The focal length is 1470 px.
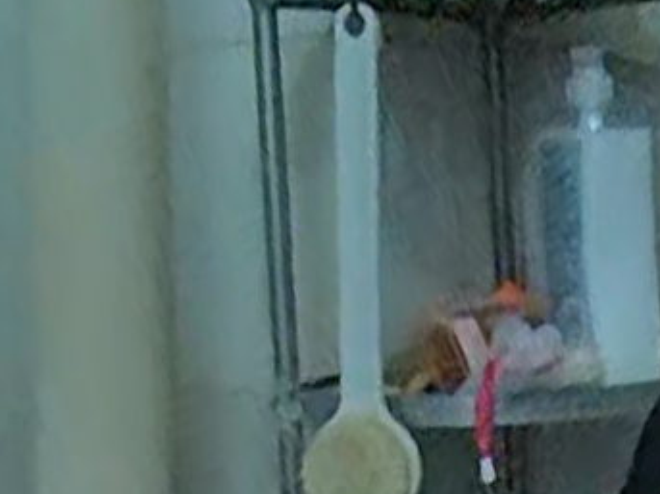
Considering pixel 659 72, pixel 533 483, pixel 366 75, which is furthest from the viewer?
pixel 533 483

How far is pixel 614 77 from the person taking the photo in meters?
1.06

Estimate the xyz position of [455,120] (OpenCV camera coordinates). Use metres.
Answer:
(0.095, -0.096, 1.113)

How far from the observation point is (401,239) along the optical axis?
3.557ft

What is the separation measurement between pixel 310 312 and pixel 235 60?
0.40 m

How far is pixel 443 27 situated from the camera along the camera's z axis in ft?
3.54

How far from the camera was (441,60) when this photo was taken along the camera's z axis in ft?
3.54

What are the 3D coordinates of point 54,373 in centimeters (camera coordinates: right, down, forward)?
(-24.5, 11.4, 134.3)

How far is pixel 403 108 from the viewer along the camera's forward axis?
1039 millimetres

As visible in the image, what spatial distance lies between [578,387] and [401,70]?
25.3cm

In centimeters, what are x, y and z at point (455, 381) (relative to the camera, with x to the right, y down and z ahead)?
(8.8, 9.5, 102.7)

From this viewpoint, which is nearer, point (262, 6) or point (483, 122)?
point (262, 6)

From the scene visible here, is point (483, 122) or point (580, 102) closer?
point (580, 102)

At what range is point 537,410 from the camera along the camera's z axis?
1.00 m

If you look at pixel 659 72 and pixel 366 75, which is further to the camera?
pixel 659 72

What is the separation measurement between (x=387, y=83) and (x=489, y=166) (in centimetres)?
18.7

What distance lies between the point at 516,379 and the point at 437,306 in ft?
0.60

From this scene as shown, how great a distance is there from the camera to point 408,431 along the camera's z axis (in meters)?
1.01

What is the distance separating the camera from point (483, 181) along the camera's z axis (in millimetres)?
1167

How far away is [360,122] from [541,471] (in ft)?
1.28

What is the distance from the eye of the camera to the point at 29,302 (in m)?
1.23

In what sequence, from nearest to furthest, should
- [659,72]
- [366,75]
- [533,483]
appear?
1. [366,75]
2. [659,72]
3. [533,483]

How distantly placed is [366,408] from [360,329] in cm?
5.7
